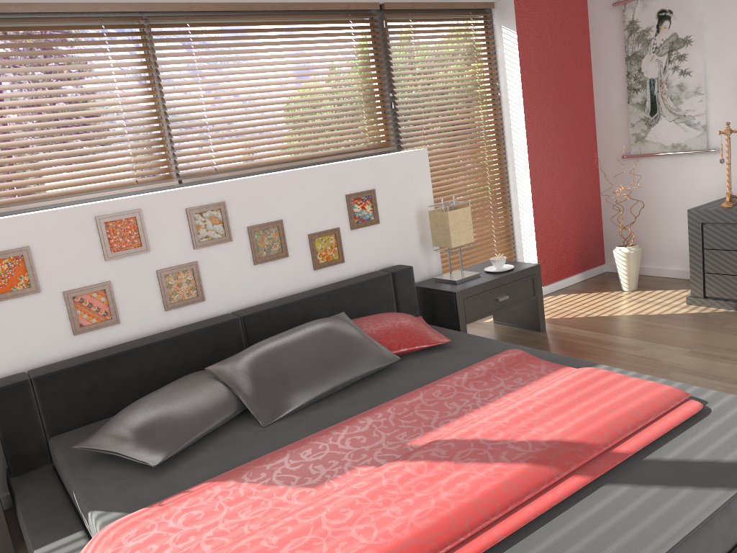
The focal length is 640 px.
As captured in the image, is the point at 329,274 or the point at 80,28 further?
the point at 329,274

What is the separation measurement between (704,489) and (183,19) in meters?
3.03

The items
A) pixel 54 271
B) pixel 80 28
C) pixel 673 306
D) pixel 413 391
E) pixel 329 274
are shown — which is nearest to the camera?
pixel 413 391

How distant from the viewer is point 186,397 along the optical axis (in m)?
2.45

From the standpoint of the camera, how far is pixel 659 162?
4.58 meters

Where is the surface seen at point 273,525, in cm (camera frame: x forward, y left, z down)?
(166, 25, 65)

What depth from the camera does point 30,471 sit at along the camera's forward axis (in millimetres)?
2593

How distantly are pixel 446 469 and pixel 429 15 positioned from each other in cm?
322

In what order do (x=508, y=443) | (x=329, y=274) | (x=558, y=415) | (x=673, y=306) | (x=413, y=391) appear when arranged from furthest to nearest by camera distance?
(x=673, y=306), (x=329, y=274), (x=413, y=391), (x=558, y=415), (x=508, y=443)

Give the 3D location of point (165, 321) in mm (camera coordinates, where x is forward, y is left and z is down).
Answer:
(3042, 966, 214)

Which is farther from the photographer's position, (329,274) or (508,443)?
(329,274)

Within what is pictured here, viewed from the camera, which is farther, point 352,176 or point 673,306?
point 673,306

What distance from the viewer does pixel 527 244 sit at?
4721 mm

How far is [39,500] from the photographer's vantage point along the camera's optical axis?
2341 millimetres

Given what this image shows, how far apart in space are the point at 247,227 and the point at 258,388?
1019 mm

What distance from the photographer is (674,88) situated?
4360mm

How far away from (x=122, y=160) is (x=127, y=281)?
2.08 ft

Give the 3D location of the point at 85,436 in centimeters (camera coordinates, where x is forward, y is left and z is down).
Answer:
(255, 113, 64)

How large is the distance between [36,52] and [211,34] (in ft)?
2.89

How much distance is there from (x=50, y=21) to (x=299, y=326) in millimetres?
1784

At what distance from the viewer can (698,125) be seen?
14.1 ft

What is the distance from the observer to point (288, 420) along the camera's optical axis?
242cm

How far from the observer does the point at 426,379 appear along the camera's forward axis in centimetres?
262
